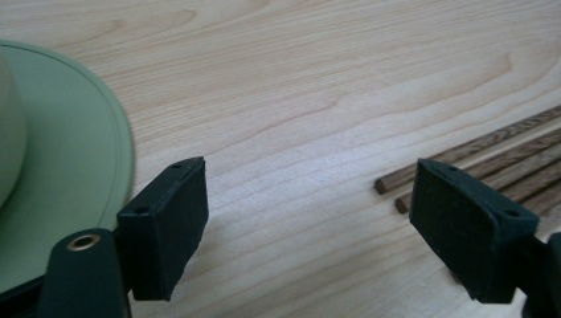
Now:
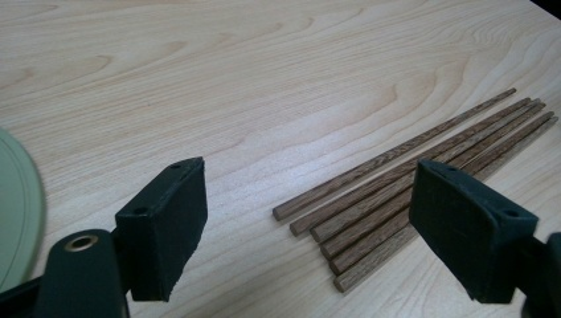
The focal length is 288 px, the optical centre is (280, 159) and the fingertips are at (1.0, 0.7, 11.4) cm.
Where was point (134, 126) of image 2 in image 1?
[219, 81]
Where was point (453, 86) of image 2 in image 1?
out of view
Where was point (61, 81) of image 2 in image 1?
[148, 33]
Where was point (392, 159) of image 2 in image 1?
[515, 135]
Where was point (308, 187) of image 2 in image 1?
[413, 160]
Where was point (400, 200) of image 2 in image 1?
[530, 184]
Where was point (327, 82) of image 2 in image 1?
[425, 47]
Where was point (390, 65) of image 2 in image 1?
[501, 31]
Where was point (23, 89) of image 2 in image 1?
[113, 39]
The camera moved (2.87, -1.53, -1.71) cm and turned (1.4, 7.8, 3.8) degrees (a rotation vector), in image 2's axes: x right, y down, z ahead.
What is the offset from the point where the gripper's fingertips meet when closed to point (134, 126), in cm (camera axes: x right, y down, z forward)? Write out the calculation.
Same point in image 1: (219, 81)
Lens distortion: small
Without the rotation = (219, 81) rotated by (-1.4, -7.8, -3.8) degrees = (172, 91)
Parallax in x = 172 − 134 = 38 px
Pixels from centre = 172 − 280 = -108 px
Depth = (focal length × move right − pixels from centre × move ahead) / parallax = (288 × 2.87 − (-108) × (-1.71)) / 38 = (826.56 − 184.68) / 38 = 641.88 / 38 = 16.9 cm
Right of the camera = (x − centre x) × depth / focal length = (134 − 280) × 16.9 / 288 = -8.6 cm
Down from the camera = (y − centre y) × depth / focal length = (126 − 159) × 16.9 / 288 = -1.9 cm
Offset = (right, down, depth) − fingertips = (-8.6, -1.9, 16.9) − (1.0, 0.7, 11.4) = (-9.6, -2.6, 5.5) cm
Would the fingertips close on that exact spot? no
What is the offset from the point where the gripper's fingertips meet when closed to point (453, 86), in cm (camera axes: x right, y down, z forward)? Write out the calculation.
Same point in image 1: out of view, so can't triangulate
Depth by eye ≈ 24.2 cm
Right of the camera = (x − centre x) × depth / focal length = (453 − 280) × 24.2 / 288 = 14.5 cm
Down from the camera = (y − centre y) × depth / focal length = (86 − 159) × 24.2 / 288 = -6.1 cm
Offset = (right, down, depth) − fingertips = (14.5, -6.1, 24.2) − (1.0, 0.7, 11.4) = (13.5, -6.8, 12.8) cm
Would the fingertips close on that exact spot? no
